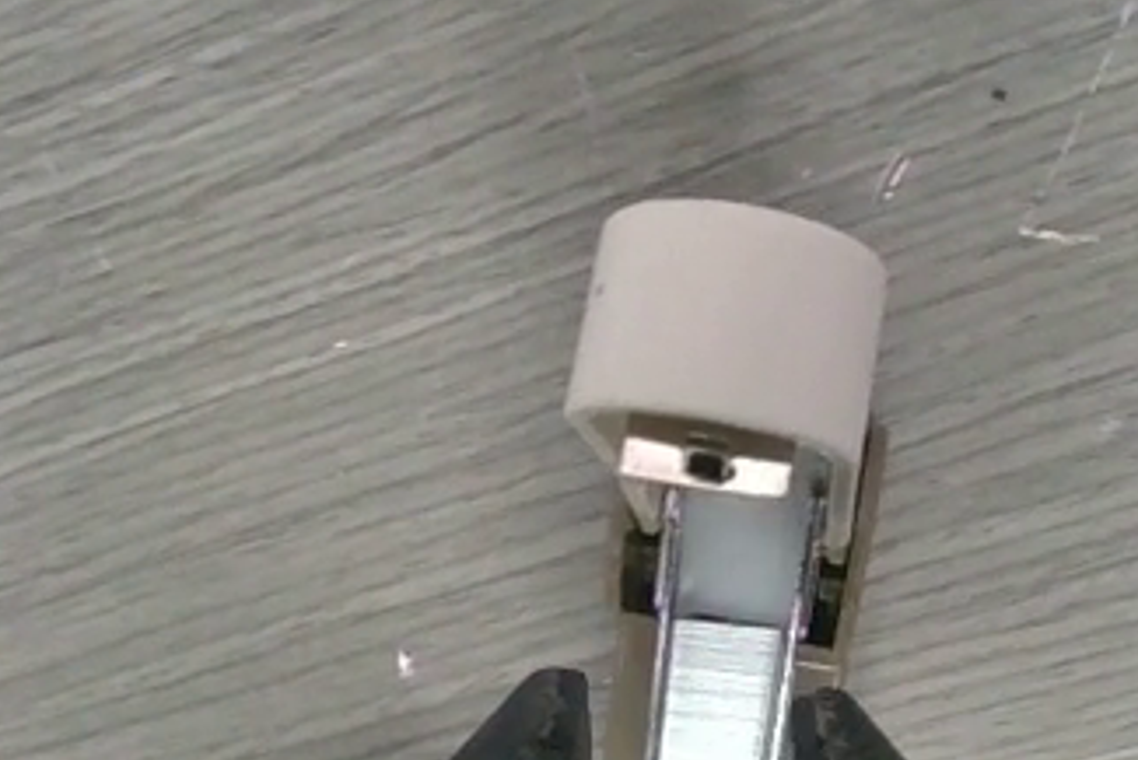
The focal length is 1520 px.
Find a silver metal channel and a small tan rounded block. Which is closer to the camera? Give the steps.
Silver metal channel: at (712, 730), depth: about 15.1 cm
Small tan rounded block: at (726, 327), depth: about 12.4 cm
Depths: 12.4 < 15.1
Answer: small tan rounded block
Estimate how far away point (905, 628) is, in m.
0.183
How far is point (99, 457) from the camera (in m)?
0.191
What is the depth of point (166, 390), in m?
0.186
